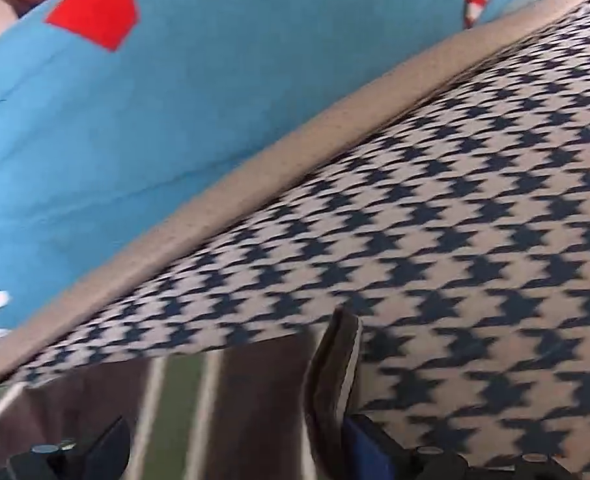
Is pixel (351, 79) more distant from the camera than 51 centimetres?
Nope
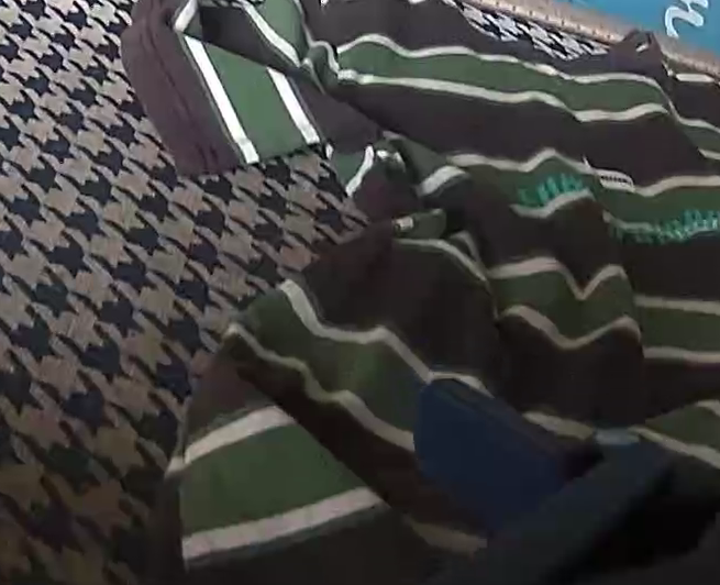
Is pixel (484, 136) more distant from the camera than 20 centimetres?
Yep
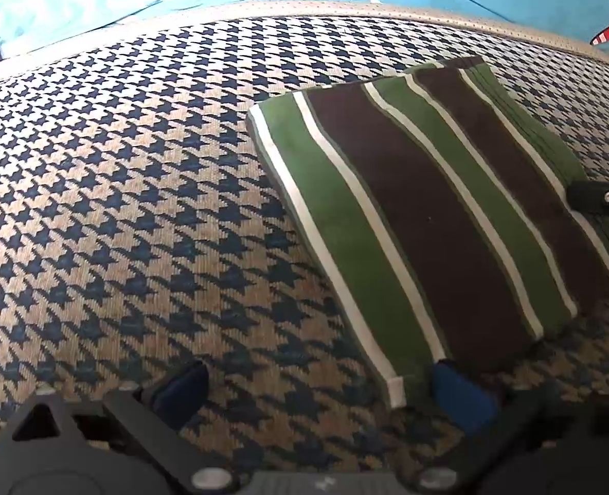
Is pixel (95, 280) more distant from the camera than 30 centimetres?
Nope
